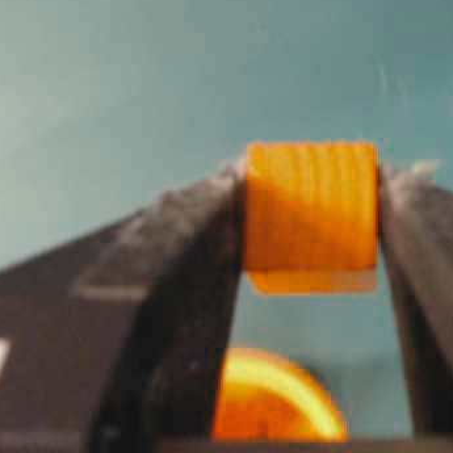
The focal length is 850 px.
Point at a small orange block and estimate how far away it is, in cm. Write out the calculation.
Location: (311, 191)
Edge pixels: (311, 143), (311, 292)
Apparent span = 292 - 143 = 149 px
Actual span ~ 2.6 cm
Depth = focal length * actual span / apparent span = 850 * 2.6 / 149 = 14.8 cm
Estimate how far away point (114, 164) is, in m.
0.256
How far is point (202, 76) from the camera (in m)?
0.260
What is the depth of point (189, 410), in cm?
11.8
